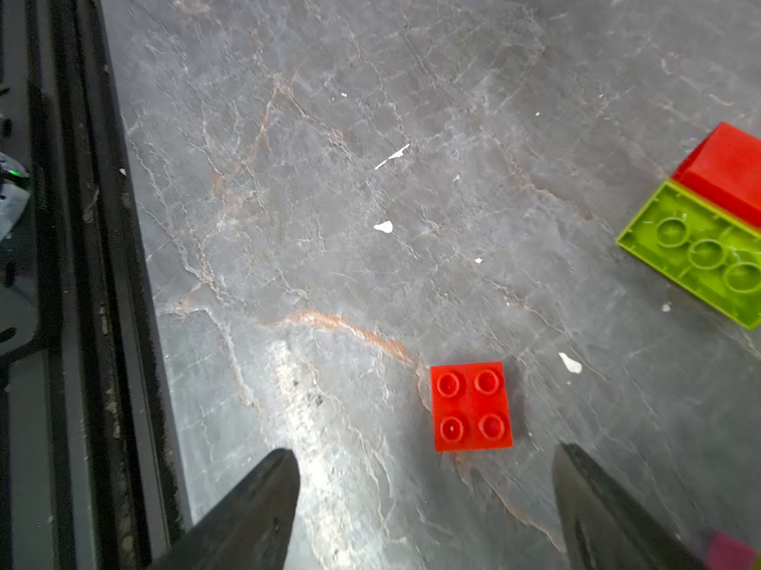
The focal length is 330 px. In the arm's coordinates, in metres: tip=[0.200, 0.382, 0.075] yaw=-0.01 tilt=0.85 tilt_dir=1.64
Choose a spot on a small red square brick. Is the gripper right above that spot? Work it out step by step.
Small red square brick: pixel (471, 405)
Spot straight below the gripper: (435, 449)
Error right in the picture ~ 0.016 m
Error up in the picture ~ 0.015 m
Picture right, in the arm's axes = (cos(yaw), sin(yaw)) = (cos(-0.01), sin(-0.01)) = (1.000, -0.010)
Picture up, in the arm's axes = (-sin(yaw), cos(yaw)) = (0.010, 1.000)
Move = error right * picture right + error up * picture up = 0.016 * (1.000, -0.010) + 0.015 * (0.010, 1.000) = (0.016, 0.015) m
Goal = tip + move = (0.200, 0.382) + (0.016, 0.015) = (0.216, 0.397) m
Length of the move = sqrt(0.016**2 + 0.015**2) = 0.022 m
Lined up (within 0.02 m)? 0.022 >= 0.02, so no
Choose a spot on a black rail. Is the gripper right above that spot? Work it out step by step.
Black rail: pixel (65, 287)
Spot straight below the gripper: (435, 449)
Error right in the picture ~ -0.216 m
Error up in the picture ~ 0.073 m
Picture right, in the arm's axes = (cos(yaw), sin(yaw)) = (cos(-0.01), sin(-0.01)) = (1.000, -0.010)
Picture up, in the arm's axes = (-sin(yaw), cos(yaw)) = (0.010, 1.000)
Move = error right * picture right + error up * picture up = -0.216 * (1.000, -0.010) + 0.073 * (0.010, 1.000) = (-0.215, 0.075) m
Goal = tip + move = (0.200, 0.382) + (-0.215, 0.075) = (-0.015, 0.457) m
Length of the move = sqrt((-0.215)**2 + 0.075**2) = 0.228 m
Lined up (within 0.02 m)? 0.228 >= 0.02, so no
